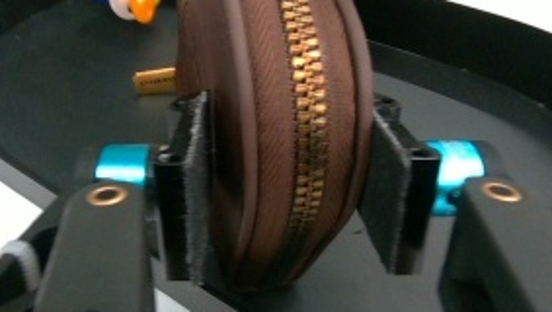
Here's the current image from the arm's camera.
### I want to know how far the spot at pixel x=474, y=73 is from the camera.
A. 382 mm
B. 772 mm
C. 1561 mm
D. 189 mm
D. 189 mm

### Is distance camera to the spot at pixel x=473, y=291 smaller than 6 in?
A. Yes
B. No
A. Yes

